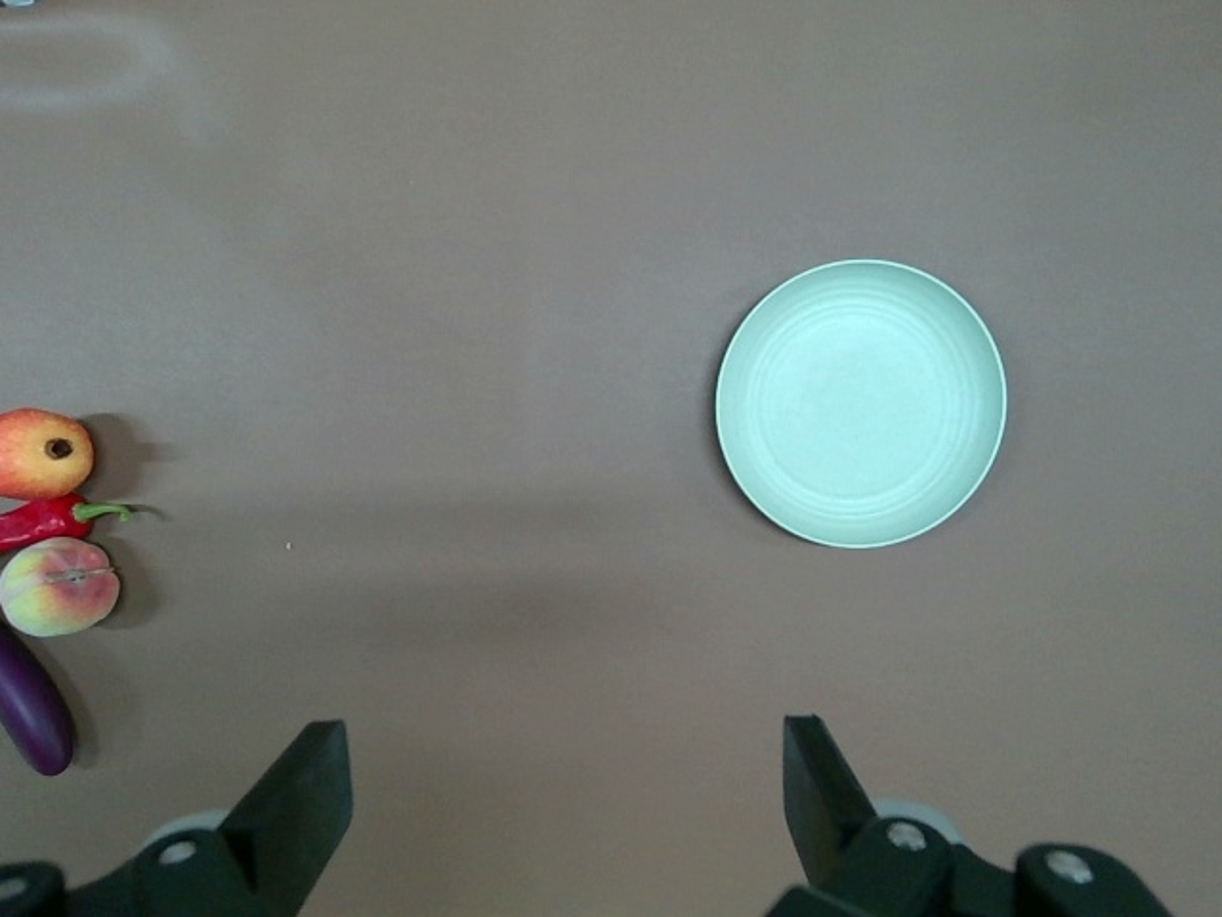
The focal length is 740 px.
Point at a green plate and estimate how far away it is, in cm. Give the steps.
Pixel: (863, 377)
Endpoints: (716, 404), (1005, 404)
Size in pixels = 1005 - 716 = 289 px
Physical size ≈ 22.5 cm
Distance from the camera = focal length × physical size / size in pixels = 740 × 22.5 / 289 = 57.6 cm
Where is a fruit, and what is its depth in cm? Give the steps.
Pixel: (58, 583)
Endpoints: (60, 537), (60, 635)
Size in pixels = 635 - 537 = 98 px
Physical size ≈ 7.9 cm
Distance from the camera = focal length × physical size / size in pixels = 740 × 7.9 / 98 = 59.7 cm
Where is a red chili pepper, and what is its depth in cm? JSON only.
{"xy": [69, 514], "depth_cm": 61.3}
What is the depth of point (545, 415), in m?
0.613
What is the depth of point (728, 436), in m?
0.591
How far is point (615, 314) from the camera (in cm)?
60.4
